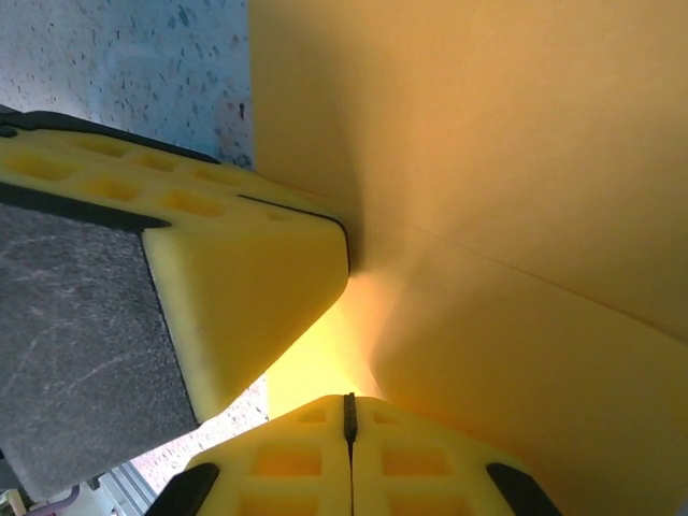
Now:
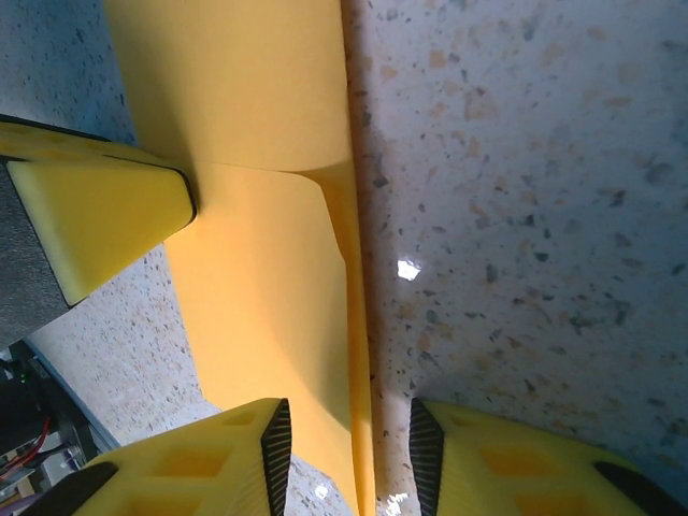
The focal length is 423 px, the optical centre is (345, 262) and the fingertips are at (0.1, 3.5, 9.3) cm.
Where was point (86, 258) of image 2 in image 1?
[231, 362]
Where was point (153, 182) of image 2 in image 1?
[321, 248]
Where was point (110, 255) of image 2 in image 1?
[256, 355]
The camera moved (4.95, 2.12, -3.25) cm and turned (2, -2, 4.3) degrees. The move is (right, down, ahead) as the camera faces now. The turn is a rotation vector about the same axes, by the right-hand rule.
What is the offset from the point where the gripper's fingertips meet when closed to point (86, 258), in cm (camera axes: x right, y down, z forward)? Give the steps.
In image 1: (231, 362)
Lens distortion: small
Corrected for the turn = (231, 362) rotated by (-2, 2, -4.3) degrees = (254, 385)
Shift in x = 254 - 86 = 168 px
Pixels from centre = 254 - 345 = -91 px
Depth = (focal length × move right - pixels from centre × move ahead) / shift = (423 × 4.95 - (-91) × (-3.25)) / 168 = (2093.85 - 295.75) / 168 = 1798.1 / 168 = 10.7 cm
Right of the camera = (x - centre x) × depth / focal length = (86 - 345) × 10.7 / 423 = -6.6 cm
Down from the camera = (y - centre y) × depth / focal length = (258 - 262) × 10.7 / 423 = -0.1 cm
Offset = (right, down, depth) - fingertips = (-6.6, -0.1, 10.7) - (0.1, 3.5, 9.3) = (-6.7, -3.6, 1.4) cm
Between the fingers? no
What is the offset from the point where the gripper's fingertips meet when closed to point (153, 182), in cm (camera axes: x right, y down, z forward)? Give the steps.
In image 1: (321, 248)
Lens distortion: small
Corrected for the turn = (321, 248) rotated by (-2, 2, -4.3) degrees = (335, 264)
Shift in x = 335 - 153 = 182 px
Pixels from centre = 335 - 345 = -10 px
Depth = (focal length × move right - pixels from centre × move ahead) / shift = (423 × 4.95 - (-10) × (-3.25)) / 182 = (2093.85 - 32.5) / 182 = 2061.35 / 182 = 11.3 cm
Right of the camera = (x - centre x) × depth / focal length = (153 - 345) × 11.3 / 423 = -5.1 cm
Down from the camera = (y - centre y) × depth / focal length = (182 - 262) × 11.3 / 423 = -2.1 cm
Offset = (right, down, depth) - fingertips = (-5.1, -2.1, 11.3) - (0.1, 3.5, 9.3) = (-5.2, -5.6, 2.0) cm
Between the fingers? no
